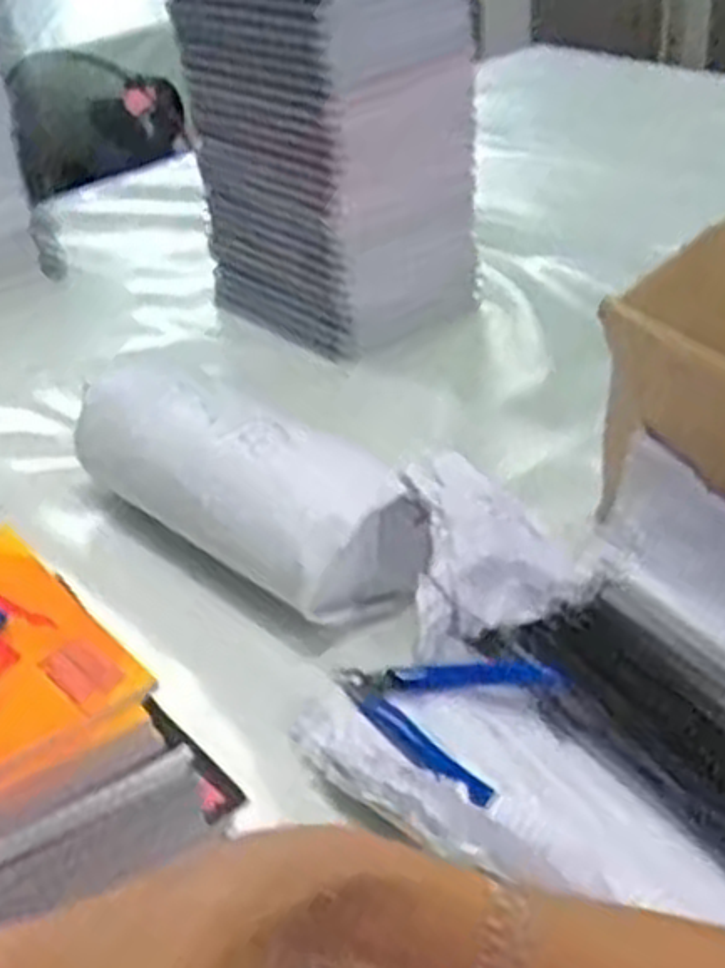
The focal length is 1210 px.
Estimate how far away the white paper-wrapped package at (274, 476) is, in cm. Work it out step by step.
Edges: (92, 380), (415, 590)
Actual size parallel to the image plane: about 25.1 cm
Size in pixels = sqrt((415 - 92)^2 + (590 - 380)^2) = 385 px
Distance = focal length * actual size / size in pixels = 1210 * 25.1 / 385 = 78.9 cm
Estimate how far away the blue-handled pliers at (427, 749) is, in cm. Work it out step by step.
Edges: (339, 683), (561, 683)
Actual size parallel to the image plane: about 12.3 cm
Size in pixels = 561 - 339 = 222 px
Distance = focal length * actual size / size in pixels = 1210 * 12.3 / 222 = 67.0 cm
